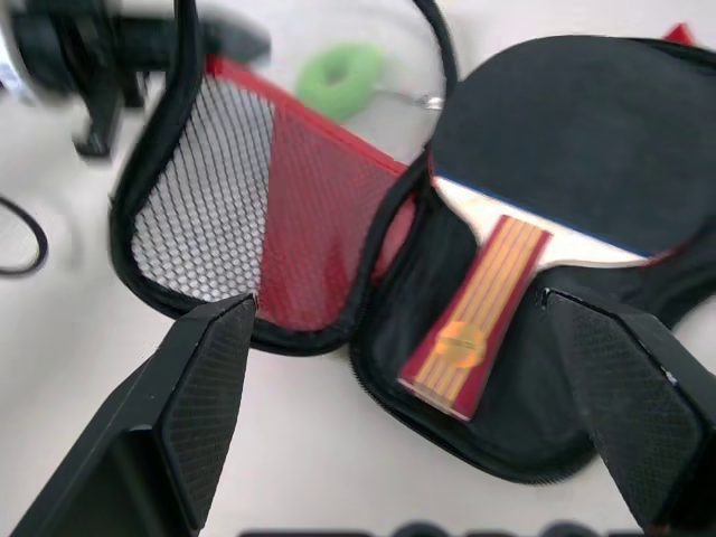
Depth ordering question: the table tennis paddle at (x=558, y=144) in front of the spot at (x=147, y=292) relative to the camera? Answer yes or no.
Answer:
no
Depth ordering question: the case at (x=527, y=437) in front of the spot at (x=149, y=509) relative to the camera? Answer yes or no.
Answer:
no
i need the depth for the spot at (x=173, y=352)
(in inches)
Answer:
around 2.8 in
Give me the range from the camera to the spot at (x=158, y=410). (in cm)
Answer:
around 6.1 cm
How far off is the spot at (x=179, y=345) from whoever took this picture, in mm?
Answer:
around 74 mm
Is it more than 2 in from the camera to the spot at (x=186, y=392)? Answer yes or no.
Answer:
yes
